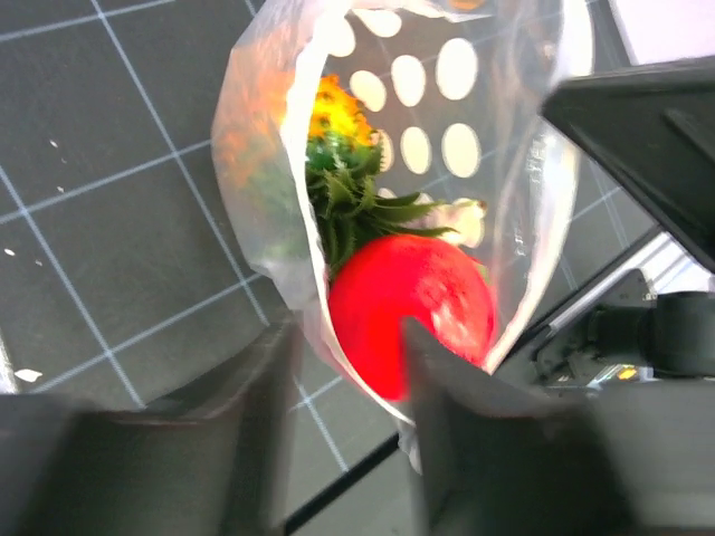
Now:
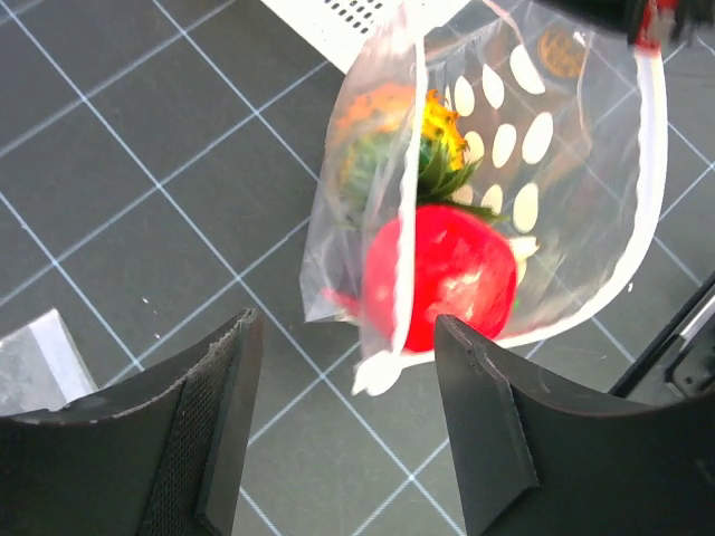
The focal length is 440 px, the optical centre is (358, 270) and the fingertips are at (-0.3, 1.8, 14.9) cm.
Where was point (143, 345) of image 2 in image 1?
[39, 194]
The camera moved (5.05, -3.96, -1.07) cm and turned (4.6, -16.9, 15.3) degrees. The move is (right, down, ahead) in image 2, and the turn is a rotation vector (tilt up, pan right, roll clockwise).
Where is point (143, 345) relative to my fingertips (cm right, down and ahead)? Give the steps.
Same point in image 1: (39, 194)
Lens distortion: small
With the camera's turn undone = (39, 194) rotated by (-4.6, 16.9, -15.3) degrees = (203, 296)
Disparity in x = 203 − 143 = 60 px
Pixels from centre = 203 − 358 = -155 px
Depth = (focal length × move right − pixels from centre × move ahead) / disparity = (440 × 5.05 − (-155) × (-1.07)) / 60 = (2222 − 165.85) / 60 = 2056.15 / 60 = 34.3 cm
Right of the camera ≈ -16.9 cm
Down from the camera ≈ 5.9 cm
Offset = (right, down, depth) − fingertips = (-16.9, 5.9, 34.3) − (-0.3, 1.8, 14.9) = (-16.6, 4.1, 19.4) cm
Between the fingers? no
